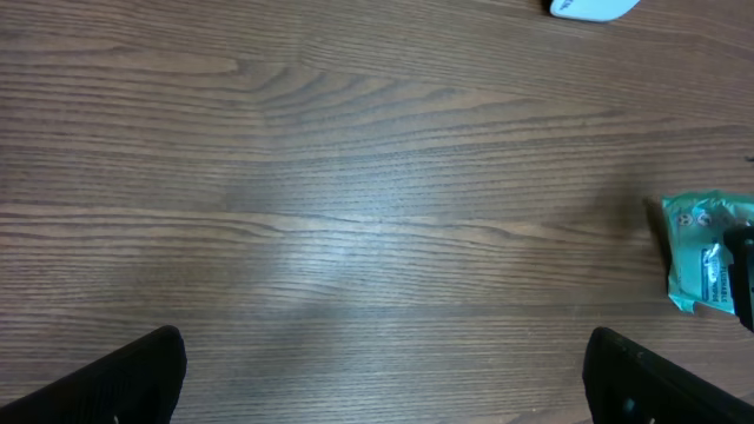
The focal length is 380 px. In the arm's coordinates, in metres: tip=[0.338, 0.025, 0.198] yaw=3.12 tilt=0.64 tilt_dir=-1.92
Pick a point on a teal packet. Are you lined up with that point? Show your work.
Teal packet: at (702, 213)
Where the gripper would land if it went straight down: (313, 295)
Offset right in the image ≈ 0.314 m
Offset up in the image ≈ 0.070 m
Image right, in the arm's axes = (cos(yaw), sin(yaw)) = (cos(3.12), sin(3.12)) = (-1.000, 0.022)
Image up, in the arm's axes = (-sin(yaw), cos(yaw)) = (-0.022, -1.000)
Move = offset right * image right + offset up * image up = 0.314 * (-1.000, 0.022) + 0.070 * (-0.022, -1.000) = (-0.316, -0.063) m
Goal = tip + move = (0.338, 0.025) + (-0.316, -0.063) = (0.022, -0.038) m
Length of the move = sqrt((-0.316)^2 + (-0.063)^2) = 0.322 m
Lined up (within 0.02 m)? 0.322 >= 0.02, so no
